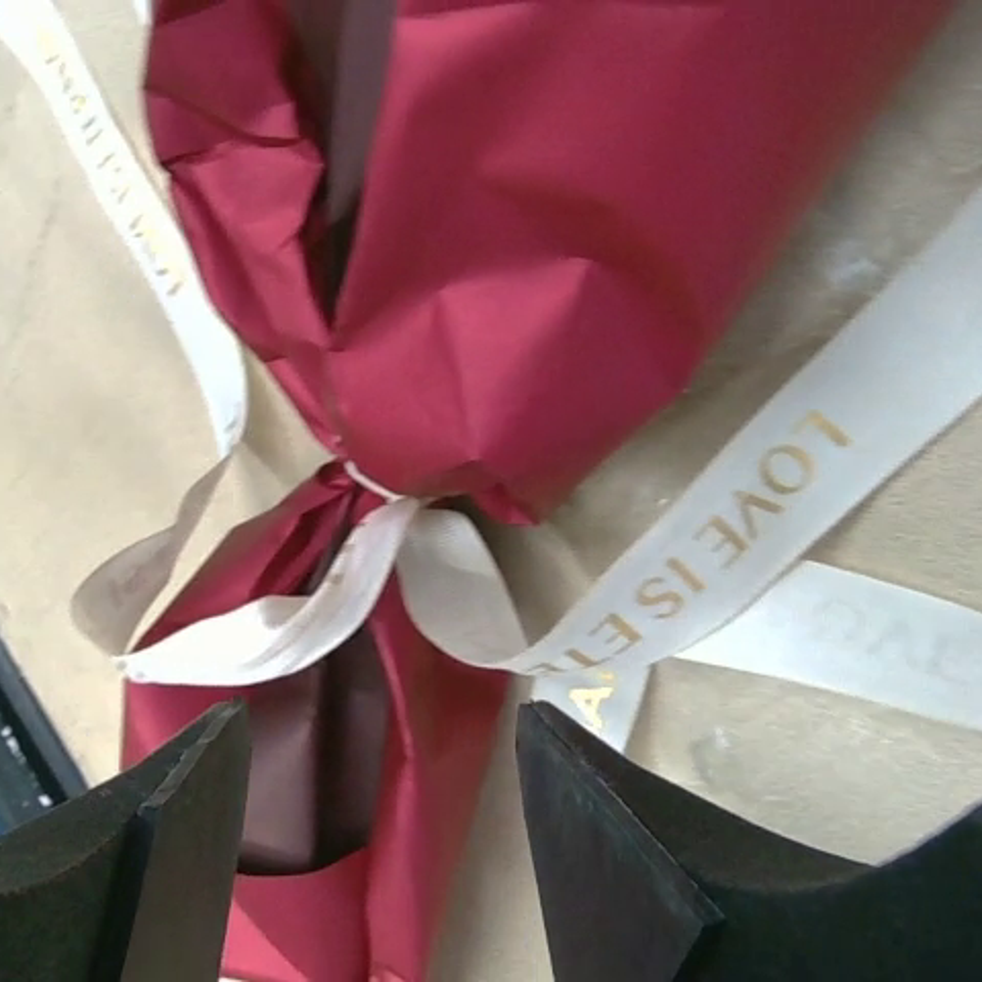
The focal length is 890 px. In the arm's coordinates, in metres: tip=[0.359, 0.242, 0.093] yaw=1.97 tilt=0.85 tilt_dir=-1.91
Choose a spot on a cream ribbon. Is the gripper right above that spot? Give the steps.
Cream ribbon: pixel (715, 598)
Where the gripper would land: (609, 600)
Gap right in the picture ≈ 0.025 m
Gap up in the picture ≈ 0.006 m
Picture right, in the arm's axes = (cos(yaw), sin(yaw)) = (cos(1.97), sin(1.97)) = (-0.389, 0.921)
Picture up, in the arm's axes = (-sin(yaw), cos(yaw)) = (-0.921, -0.389)
Move = gap right × picture right + gap up × picture up = 0.025 × (-0.389, 0.921) + 0.006 × (-0.921, -0.389) = (-0.015, 0.021) m
Target = tip + move = (0.359, 0.242) + (-0.015, 0.021) = (0.344, 0.263) m
Distance to move = √((-0.015)² + 0.021²) = 0.026 m
Lined up (within 0.02 m)? 0.026 ≥ 0.02, so no
